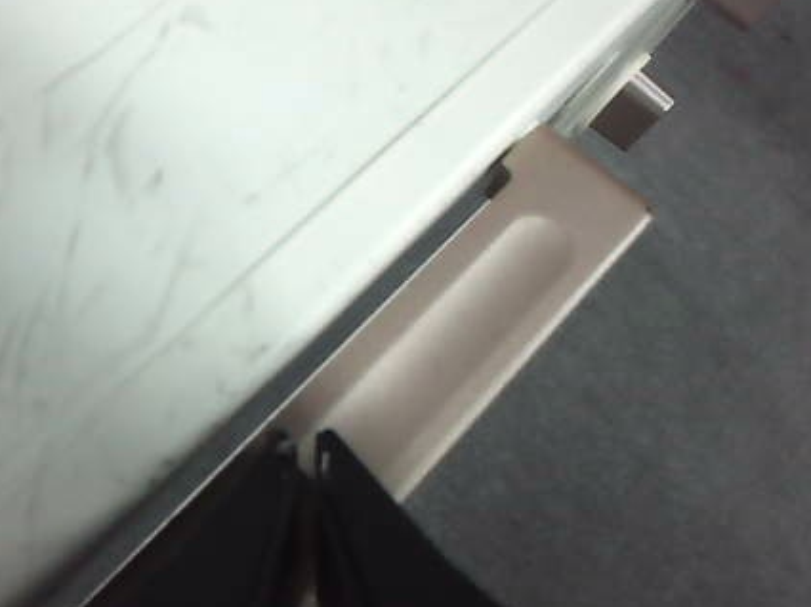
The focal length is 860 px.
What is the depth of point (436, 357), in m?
0.139
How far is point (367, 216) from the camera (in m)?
0.132
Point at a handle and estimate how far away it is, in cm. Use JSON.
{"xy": [481, 325], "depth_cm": 14.2}
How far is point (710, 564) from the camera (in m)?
0.328
